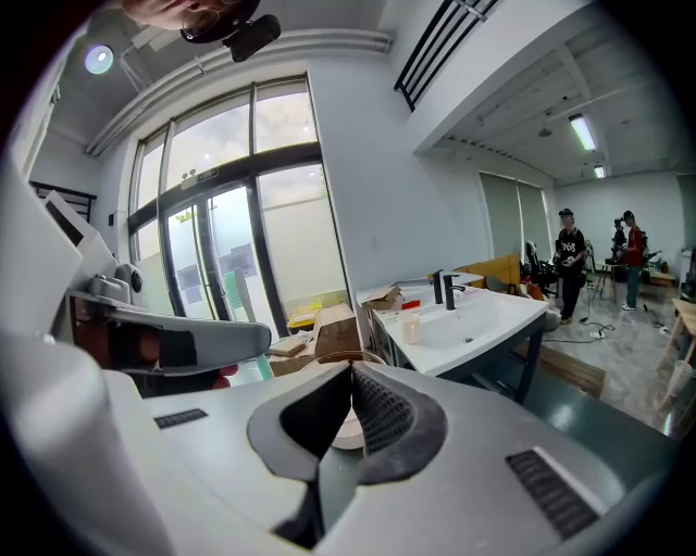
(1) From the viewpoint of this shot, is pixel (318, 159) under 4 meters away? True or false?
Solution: True
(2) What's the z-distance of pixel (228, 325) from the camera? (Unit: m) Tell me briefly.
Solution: About 0.09 meters from the camera.
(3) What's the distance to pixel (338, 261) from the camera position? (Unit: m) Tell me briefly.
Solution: It's roughly 2.12 meters from the lens.
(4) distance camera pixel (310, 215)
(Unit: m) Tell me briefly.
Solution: Its depth is about 2.01 meters.
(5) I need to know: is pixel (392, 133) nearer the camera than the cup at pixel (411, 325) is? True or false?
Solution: False
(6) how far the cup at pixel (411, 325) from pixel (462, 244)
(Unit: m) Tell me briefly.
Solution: Roughly 2.22 meters in a straight line.
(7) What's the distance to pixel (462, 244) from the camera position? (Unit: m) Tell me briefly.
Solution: I'd say 2.12 meters.
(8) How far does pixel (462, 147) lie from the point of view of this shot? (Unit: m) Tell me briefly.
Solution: Pixel (462, 147) sits about 1.86 meters away.
